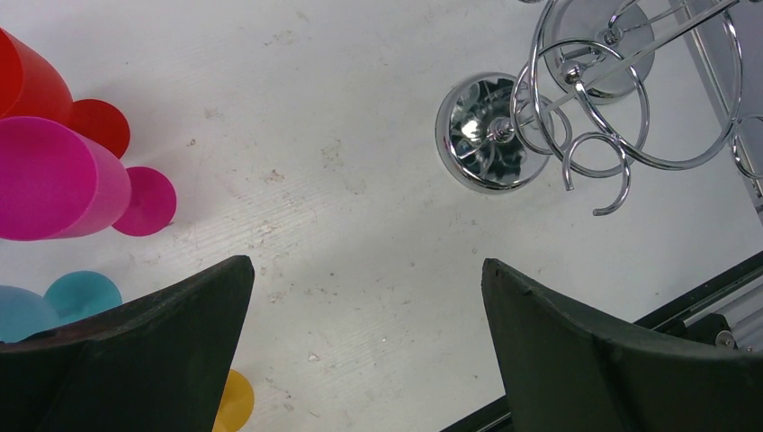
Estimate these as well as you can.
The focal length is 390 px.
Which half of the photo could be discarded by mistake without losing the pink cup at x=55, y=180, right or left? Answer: right
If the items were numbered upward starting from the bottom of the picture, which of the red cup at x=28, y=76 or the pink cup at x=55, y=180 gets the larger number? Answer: the red cup
